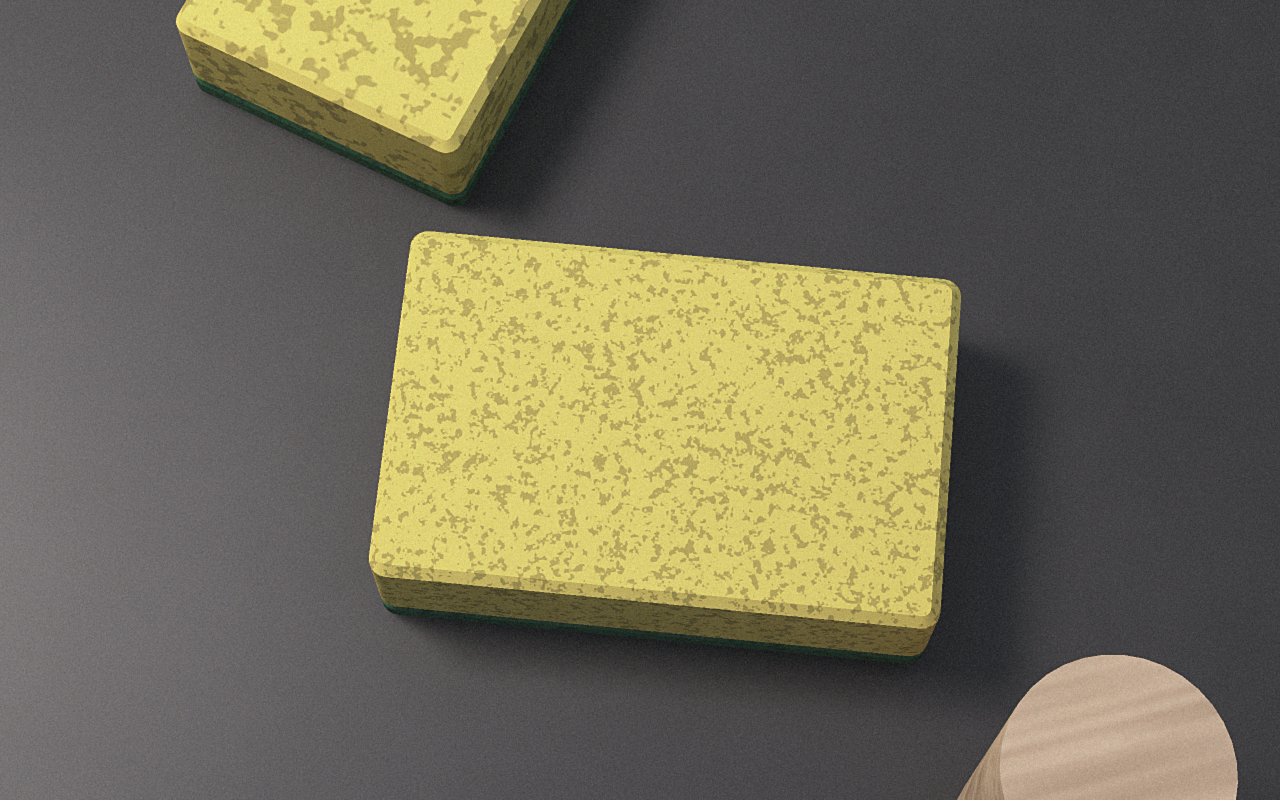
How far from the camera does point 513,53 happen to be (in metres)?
0.573

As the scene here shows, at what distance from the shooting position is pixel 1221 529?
0.571 meters

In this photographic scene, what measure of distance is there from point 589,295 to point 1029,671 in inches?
4.65

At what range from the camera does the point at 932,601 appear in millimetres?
531

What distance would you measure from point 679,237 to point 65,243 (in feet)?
0.431

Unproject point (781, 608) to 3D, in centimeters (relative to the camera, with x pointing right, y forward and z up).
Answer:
(2.7, 53.2, -4.0)

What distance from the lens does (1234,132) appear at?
599mm

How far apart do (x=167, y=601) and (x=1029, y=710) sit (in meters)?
0.187

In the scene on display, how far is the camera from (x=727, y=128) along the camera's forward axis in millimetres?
599

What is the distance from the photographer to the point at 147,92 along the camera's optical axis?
0.601 m

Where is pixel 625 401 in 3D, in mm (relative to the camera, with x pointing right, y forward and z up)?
(-3, 544, 0)

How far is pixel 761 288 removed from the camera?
1.808 feet

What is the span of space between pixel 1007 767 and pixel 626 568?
0.094m

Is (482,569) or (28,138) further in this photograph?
(28,138)

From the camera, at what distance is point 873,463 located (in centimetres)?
54.0

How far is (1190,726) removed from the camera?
0.476 metres

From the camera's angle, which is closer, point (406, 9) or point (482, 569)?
point (482, 569)

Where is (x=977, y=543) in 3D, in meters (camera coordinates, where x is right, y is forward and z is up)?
(0.070, 0.570, -0.030)

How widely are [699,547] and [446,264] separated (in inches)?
3.04

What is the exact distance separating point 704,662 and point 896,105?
0.430 feet
